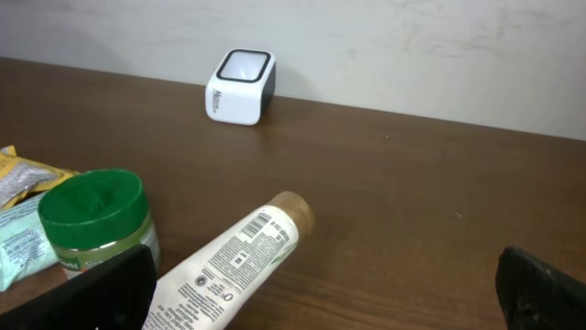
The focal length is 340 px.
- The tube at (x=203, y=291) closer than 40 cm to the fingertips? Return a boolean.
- true
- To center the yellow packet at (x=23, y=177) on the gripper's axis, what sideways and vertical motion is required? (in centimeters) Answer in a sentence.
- It's 31.7 cm left and 11.0 cm down.
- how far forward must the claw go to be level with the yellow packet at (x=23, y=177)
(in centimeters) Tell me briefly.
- 23.2 cm along the approach axis.
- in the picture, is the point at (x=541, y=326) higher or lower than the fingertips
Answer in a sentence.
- In the picture, the point at (x=541, y=326) appears lower than the fingertips.
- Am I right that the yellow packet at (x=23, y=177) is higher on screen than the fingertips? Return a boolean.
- True.
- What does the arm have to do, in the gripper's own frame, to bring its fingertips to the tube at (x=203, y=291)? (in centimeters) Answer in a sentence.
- Go 8.4 cm left, 12.4 cm down and 9.9 cm forward.
